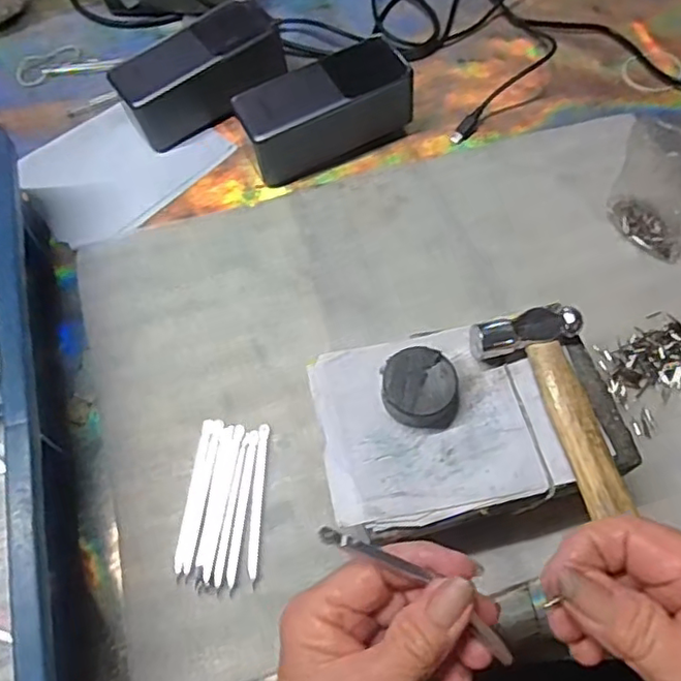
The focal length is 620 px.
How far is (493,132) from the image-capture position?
0.482 metres

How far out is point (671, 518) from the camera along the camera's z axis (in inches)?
14.38

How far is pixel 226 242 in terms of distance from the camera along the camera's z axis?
446 mm

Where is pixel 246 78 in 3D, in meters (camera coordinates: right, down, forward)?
(-0.073, -0.204, 0.478)

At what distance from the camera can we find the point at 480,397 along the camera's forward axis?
334 millimetres

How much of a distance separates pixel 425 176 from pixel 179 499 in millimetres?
290

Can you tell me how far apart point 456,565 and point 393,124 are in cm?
35.5

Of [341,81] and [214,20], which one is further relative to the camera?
[341,81]

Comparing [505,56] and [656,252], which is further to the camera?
[505,56]

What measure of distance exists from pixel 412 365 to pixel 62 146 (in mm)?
337

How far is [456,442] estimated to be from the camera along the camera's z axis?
1.061ft

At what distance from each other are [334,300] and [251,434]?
0.107 m

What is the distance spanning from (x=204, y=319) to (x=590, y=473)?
259mm

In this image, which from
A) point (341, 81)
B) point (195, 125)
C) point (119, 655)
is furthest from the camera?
point (341, 81)

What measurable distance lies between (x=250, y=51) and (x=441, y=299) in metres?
0.241

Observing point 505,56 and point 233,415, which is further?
point 505,56

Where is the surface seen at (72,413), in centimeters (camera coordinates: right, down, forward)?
(-17.1, 4.7, 39.7)

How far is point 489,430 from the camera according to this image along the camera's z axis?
0.326 metres

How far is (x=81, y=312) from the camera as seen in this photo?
424 mm

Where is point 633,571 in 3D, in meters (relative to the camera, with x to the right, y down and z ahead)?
(0.105, 0.082, 0.219)

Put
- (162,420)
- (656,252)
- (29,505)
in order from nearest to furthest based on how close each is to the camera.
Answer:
(29,505), (162,420), (656,252)

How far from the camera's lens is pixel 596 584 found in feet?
0.710

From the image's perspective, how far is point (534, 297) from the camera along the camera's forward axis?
1.386 ft
